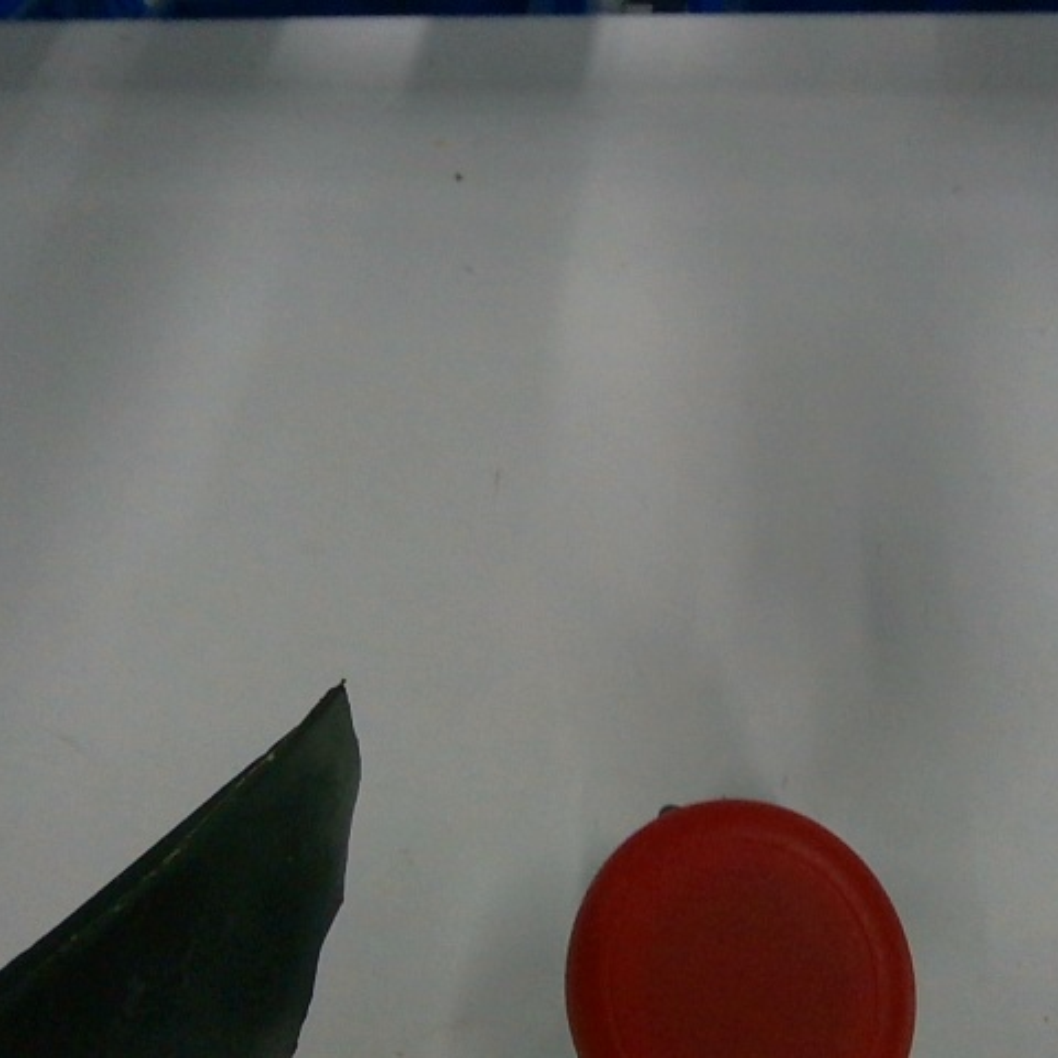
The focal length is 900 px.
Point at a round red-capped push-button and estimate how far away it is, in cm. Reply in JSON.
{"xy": [739, 937], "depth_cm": 9.8}
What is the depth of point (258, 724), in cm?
18.6
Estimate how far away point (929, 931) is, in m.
0.160
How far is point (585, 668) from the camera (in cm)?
18.6
